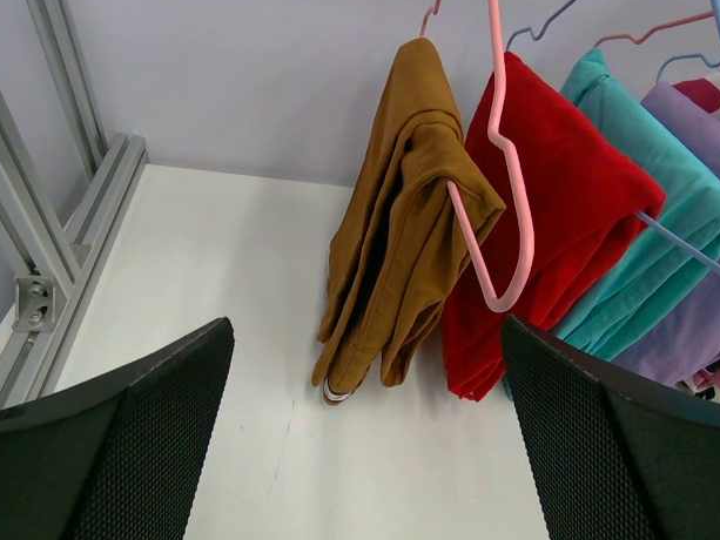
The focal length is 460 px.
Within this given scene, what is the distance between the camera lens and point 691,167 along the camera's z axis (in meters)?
0.328

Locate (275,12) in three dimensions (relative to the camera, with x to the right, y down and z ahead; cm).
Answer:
(-10.4, -31.8, 56.6)

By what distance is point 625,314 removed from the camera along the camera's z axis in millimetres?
376

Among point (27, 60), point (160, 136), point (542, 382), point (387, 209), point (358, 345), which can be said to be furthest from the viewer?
point (160, 136)

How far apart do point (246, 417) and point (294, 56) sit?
0.454 meters

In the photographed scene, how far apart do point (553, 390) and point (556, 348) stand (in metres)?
0.011

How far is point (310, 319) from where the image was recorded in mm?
554

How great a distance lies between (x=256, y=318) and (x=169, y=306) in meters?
0.100

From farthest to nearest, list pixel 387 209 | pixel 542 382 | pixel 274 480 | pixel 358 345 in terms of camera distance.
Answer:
pixel 274 480
pixel 358 345
pixel 387 209
pixel 542 382

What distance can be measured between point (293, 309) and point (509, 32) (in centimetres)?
45.6

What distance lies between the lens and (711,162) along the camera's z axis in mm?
403

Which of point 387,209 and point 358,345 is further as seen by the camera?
point 358,345

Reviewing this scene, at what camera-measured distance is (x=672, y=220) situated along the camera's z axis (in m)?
0.326

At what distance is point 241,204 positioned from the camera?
67.5 cm

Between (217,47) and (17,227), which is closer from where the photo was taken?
(17,227)

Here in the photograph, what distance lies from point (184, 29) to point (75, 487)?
63.4cm

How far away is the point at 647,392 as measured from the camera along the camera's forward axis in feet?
0.276

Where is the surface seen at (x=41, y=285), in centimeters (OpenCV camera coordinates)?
(-30.9, 1.5, 44.9)

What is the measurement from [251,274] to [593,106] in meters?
0.430

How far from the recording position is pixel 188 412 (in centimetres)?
11.5

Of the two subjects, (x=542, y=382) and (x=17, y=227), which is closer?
(x=542, y=382)

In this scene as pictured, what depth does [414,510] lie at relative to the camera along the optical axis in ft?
1.387

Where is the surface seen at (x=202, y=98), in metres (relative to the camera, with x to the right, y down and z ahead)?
(-0.220, -0.241, 0.646)
